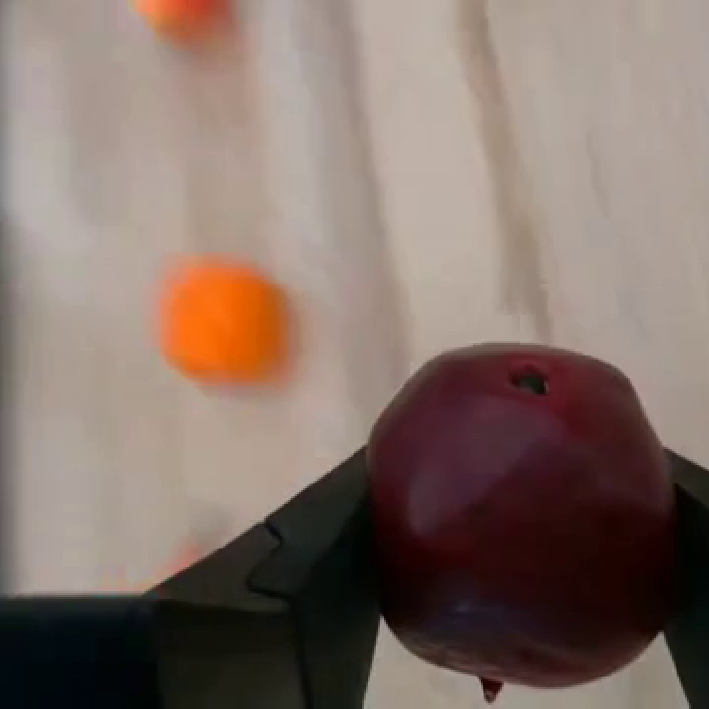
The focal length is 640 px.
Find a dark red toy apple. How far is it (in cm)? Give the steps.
Location: (522, 491)
Endpoints: (376, 532), (672, 503)
Apparent size = √((672 - 376)² + (532 - 503)²) = 297 px
True size ≈ 3.7 cm
Distance from the camera = focal length · true size / apparent size = 640 · 3.7 / 297 = 8.0 cm
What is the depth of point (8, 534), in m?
0.257
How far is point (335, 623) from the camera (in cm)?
7.0
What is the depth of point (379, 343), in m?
0.215
